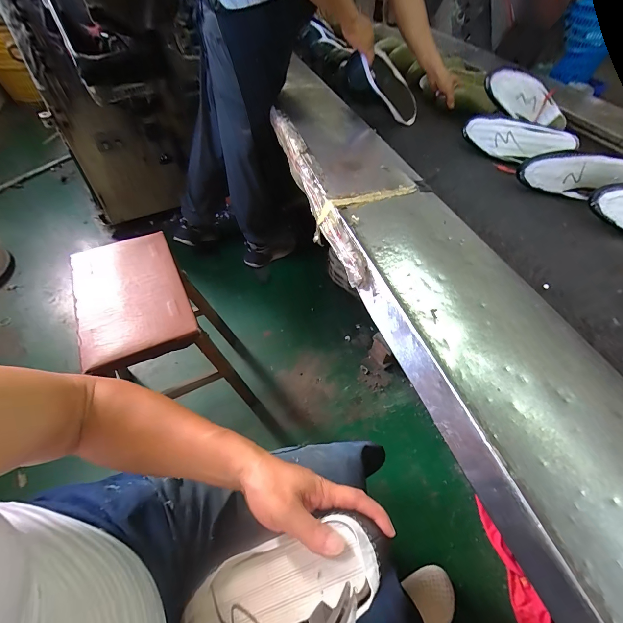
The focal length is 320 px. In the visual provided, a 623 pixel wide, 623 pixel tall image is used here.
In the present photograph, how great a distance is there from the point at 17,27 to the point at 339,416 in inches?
69.46

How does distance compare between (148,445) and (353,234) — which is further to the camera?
(353,234)

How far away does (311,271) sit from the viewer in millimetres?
1478

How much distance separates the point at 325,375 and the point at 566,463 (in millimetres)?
860

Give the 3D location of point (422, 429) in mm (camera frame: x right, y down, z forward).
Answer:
(373, 396, 1065)

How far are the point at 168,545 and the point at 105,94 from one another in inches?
54.33

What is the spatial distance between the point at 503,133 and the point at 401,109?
319 millimetres

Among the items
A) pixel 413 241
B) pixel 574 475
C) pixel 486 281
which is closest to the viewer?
pixel 574 475

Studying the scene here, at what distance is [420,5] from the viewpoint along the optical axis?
101.0cm

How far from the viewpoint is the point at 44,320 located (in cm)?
137.6

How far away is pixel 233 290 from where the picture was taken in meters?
1.36

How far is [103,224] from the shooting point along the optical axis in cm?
172.3

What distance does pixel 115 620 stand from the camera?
26.3 cm

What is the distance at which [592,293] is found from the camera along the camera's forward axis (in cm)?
56.3

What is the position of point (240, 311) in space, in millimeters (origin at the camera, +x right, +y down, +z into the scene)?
(-291, 1, 1307)

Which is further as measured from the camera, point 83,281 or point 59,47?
point 59,47

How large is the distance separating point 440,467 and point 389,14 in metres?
2.32

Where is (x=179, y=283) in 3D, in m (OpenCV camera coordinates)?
(-0.308, -0.065, 0.746)

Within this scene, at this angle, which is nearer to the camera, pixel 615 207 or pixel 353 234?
pixel 353 234

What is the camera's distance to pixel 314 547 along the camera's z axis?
27.9cm

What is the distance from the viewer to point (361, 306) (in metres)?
1.36

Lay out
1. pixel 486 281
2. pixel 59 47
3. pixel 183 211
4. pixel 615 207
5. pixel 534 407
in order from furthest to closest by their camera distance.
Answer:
1. pixel 183 211
2. pixel 59 47
3. pixel 615 207
4. pixel 486 281
5. pixel 534 407

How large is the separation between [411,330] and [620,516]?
276 mm
